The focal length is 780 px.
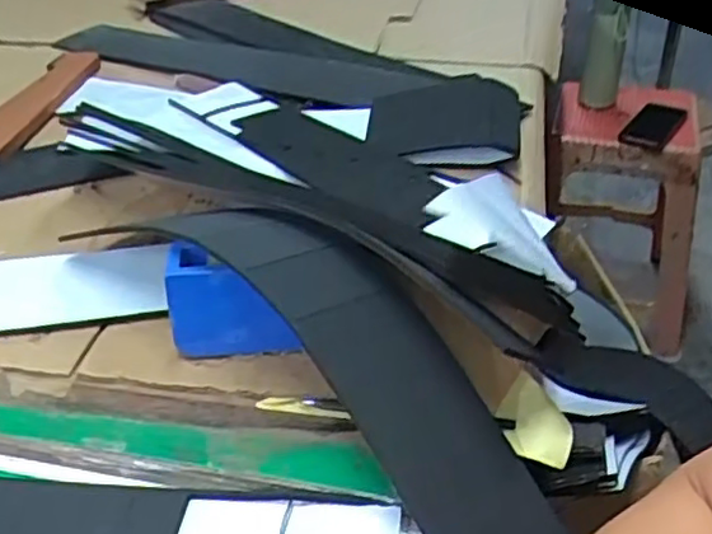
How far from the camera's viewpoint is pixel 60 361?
577 mm

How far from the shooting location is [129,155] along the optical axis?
0.730 meters

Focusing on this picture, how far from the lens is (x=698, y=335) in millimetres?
1622

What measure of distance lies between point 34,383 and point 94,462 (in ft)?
0.311

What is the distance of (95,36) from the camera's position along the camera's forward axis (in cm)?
106.9

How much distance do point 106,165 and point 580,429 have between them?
635 mm

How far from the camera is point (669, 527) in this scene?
0.403 metres

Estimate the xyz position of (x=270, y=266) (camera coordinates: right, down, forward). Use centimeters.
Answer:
(-5.5, 0.0, 49.7)

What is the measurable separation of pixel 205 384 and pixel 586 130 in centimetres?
112.3

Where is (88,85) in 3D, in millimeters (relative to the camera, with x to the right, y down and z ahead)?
(-328, -222, 949)

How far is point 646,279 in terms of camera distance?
1810 mm

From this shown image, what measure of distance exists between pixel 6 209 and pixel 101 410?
30.6 cm

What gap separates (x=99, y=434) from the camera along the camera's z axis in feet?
1.718

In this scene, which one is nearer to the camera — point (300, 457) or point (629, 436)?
point (300, 457)

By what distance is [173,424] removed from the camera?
0.526m

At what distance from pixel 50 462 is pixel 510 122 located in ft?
1.776

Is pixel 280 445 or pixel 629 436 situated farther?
pixel 629 436

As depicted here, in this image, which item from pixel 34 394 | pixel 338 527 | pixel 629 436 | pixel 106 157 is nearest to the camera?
pixel 338 527

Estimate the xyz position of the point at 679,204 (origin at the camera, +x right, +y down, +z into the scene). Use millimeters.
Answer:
(574, -112, 1382)

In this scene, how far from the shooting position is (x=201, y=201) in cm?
74.6

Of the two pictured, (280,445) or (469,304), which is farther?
(469,304)

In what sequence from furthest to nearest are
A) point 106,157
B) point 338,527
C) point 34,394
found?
point 106,157 → point 34,394 → point 338,527

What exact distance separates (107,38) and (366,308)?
2.411 feet
